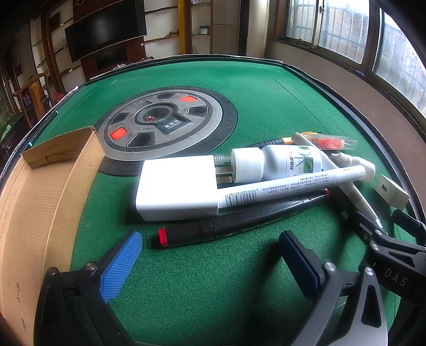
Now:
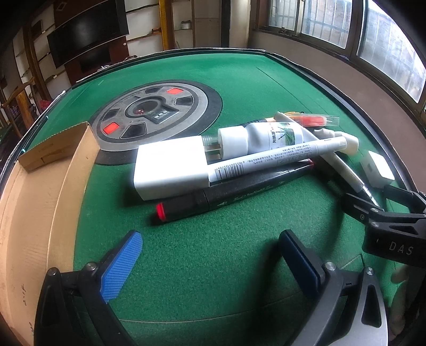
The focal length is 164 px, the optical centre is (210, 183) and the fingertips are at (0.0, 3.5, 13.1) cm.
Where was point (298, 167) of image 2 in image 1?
[314, 196]
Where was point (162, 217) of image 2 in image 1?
[163, 243]
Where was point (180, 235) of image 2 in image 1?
[182, 262]
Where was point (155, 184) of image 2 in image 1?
[159, 207]
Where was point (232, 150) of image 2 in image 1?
[246, 175]
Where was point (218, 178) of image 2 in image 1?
[228, 205]
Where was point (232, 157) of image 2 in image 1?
[244, 182]
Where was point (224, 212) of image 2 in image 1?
[231, 242]
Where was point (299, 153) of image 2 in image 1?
[317, 184]
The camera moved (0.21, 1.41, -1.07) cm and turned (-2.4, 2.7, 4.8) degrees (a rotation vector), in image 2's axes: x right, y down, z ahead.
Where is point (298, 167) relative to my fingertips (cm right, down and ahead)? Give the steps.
Match in image 1: (314, 196)
Lens distortion: too large to triangulate
Depth by eye ≈ 13.2 cm
Right of the camera ≈ 7.9 cm
Down from the camera ≈ -1.5 cm
From the fingertips = (right, down, depth) − fingertips = (7.9, -1.5, 13.2) − (0.0, 3.5, 13.1) = (7.9, -5.0, 0.1) cm
If I closed now, would that point be between the fingertips? no
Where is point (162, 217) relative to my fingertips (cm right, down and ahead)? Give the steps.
Match in image 1: (163, 243)
Lens distortion: too large to triangulate
Depth by eye ≈ 11.1 cm
Right of the camera ≈ -3.4 cm
Down from the camera ≈ 2.4 cm
From the fingertips = (right, down, depth) − fingertips = (-3.4, 2.4, 11.1) − (0.0, 3.5, 13.1) = (-3.4, -1.1, -2.0) cm
If I closed now, would that point be between the fingertips? maybe
